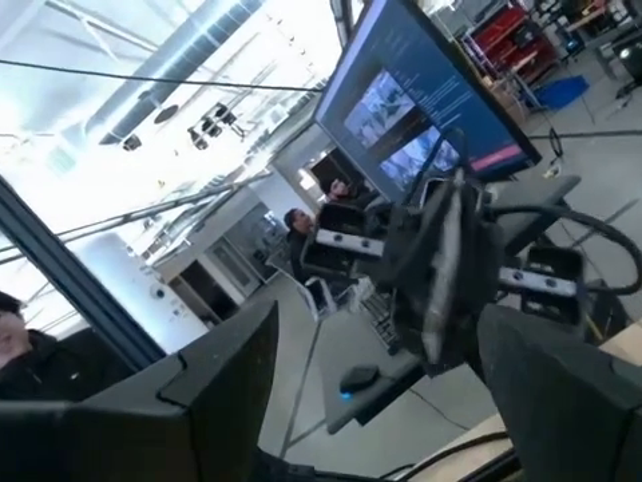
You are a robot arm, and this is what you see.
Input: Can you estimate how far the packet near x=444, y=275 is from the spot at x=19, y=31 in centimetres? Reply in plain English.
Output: In the real scene, the spot at x=19, y=31 and the packet near x=444, y=275 are separated by 325 centimetres, point to point.
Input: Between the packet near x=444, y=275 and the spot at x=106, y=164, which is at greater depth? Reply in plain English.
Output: Measured from the camera, the farther of the packet near x=444, y=275 and the spot at x=106, y=164 is the spot at x=106, y=164.
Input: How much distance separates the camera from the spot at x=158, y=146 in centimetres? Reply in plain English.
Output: The spot at x=158, y=146 is at a depth of 440 centimetres.
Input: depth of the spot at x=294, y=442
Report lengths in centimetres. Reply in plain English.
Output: Along the camera's viewing axis, the spot at x=294, y=442 is 306 centimetres out.
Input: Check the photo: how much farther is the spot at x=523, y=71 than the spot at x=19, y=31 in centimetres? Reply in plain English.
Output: The extra depth of the spot at x=523, y=71 over the spot at x=19, y=31 is 259 centimetres.
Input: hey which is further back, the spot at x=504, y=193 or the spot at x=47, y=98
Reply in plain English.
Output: Of the spot at x=504, y=193 and the spot at x=47, y=98, the camera is farther from the spot at x=47, y=98.
